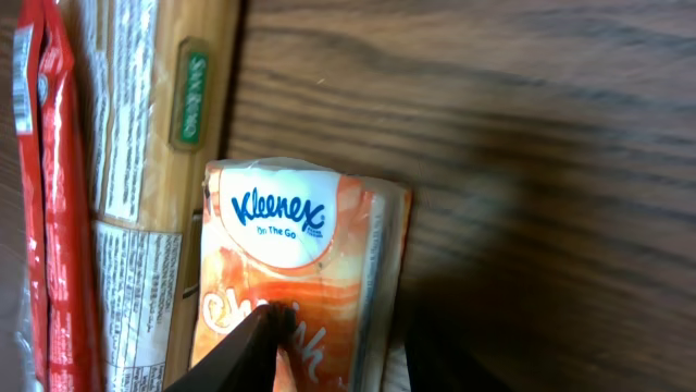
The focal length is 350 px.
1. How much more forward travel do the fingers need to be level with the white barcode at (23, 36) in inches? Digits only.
1.8
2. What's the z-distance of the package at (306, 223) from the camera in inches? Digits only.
3.2
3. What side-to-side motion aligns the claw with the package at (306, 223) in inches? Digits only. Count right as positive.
-0.3
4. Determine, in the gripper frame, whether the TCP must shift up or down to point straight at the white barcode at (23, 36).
up
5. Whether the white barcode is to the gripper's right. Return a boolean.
False
